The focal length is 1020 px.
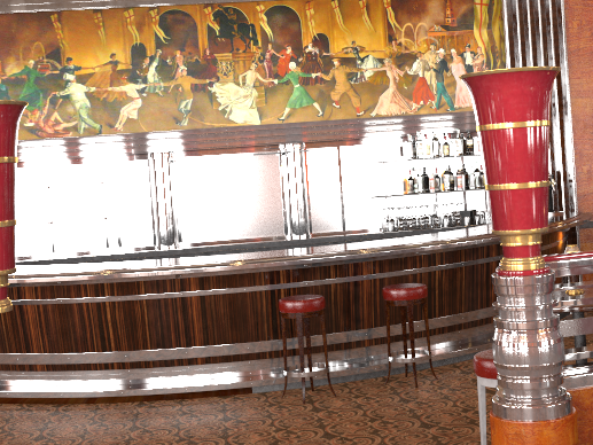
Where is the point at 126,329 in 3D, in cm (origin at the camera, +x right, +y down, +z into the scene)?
(-133, 84, 814)

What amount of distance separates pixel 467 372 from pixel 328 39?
4383mm

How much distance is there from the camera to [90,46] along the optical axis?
35.3 ft

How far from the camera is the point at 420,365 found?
27.4 ft

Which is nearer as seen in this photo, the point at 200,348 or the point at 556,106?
the point at 200,348

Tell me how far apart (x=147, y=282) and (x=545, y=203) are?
477cm

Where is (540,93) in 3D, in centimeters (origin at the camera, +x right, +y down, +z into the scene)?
(91, -48, 372)

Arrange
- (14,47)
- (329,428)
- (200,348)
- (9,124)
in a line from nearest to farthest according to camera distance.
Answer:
(9,124)
(329,428)
(200,348)
(14,47)

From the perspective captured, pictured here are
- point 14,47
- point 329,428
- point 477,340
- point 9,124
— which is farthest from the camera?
point 14,47

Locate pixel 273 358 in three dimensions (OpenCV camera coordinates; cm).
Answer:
(-18, 108, 820)

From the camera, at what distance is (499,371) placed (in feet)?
12.7

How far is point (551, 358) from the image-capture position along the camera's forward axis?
3777mm

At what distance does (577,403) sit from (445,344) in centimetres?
452

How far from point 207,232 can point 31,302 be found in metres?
3.11

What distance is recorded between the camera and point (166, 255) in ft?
35.0

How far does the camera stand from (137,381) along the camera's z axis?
8.22m

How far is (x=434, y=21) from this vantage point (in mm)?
11047

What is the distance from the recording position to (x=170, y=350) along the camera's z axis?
26.6ft

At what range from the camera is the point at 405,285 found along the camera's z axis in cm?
793

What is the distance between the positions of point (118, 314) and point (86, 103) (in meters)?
3.41

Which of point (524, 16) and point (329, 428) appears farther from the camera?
point (524, 16)

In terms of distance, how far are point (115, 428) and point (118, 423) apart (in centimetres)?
13

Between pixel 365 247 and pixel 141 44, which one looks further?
pixel 141 44
